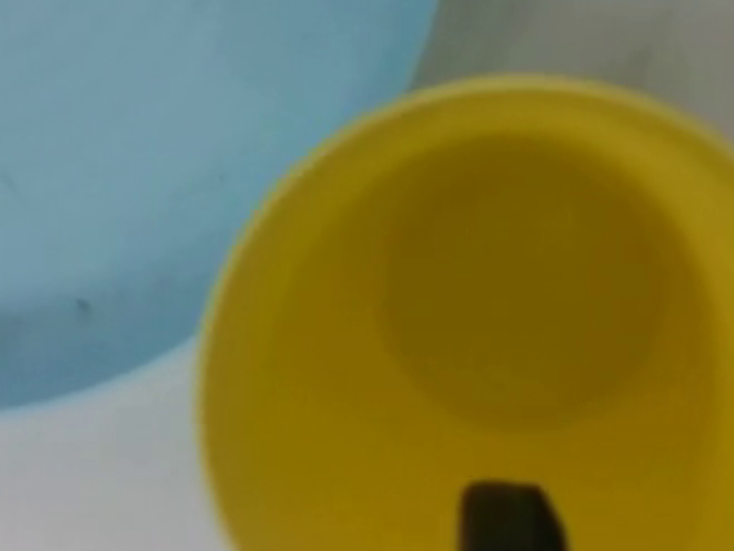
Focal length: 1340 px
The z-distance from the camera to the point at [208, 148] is 0.251 m.
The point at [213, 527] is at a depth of 0.266 m.
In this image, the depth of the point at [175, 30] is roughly 0.248 m.
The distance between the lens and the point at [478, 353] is 0.246 m.
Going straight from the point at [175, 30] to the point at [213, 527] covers 0.097 m.
